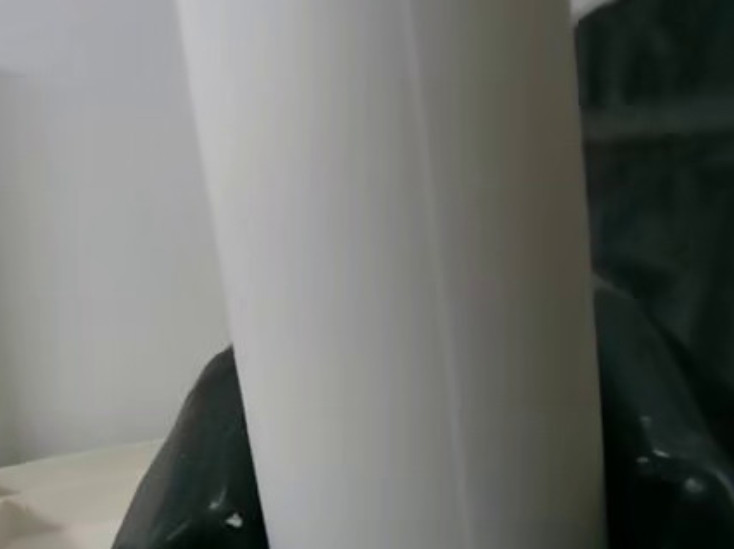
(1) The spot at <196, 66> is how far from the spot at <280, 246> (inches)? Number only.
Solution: 0.7
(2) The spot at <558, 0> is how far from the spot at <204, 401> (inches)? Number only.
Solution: 2.0
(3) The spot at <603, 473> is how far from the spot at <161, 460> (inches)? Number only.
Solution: 1.6
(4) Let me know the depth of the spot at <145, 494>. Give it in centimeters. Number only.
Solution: 6.4
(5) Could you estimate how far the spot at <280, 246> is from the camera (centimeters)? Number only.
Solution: 5.7
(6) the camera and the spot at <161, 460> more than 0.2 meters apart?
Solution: no
